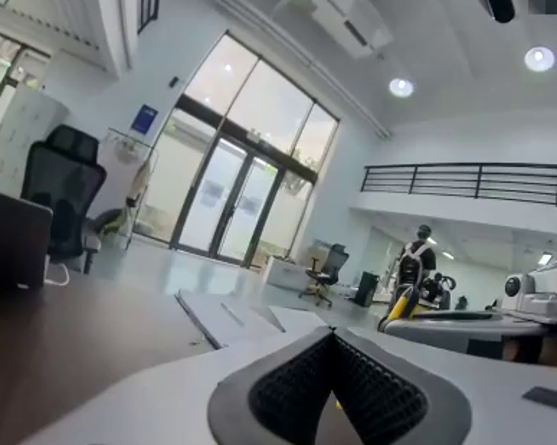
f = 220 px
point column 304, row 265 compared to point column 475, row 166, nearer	Point column 475, row 166
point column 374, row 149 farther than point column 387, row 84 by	3.1 ft
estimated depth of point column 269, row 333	1.8 ft
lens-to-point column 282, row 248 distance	15.8 ft
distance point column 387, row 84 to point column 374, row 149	5.7 ft
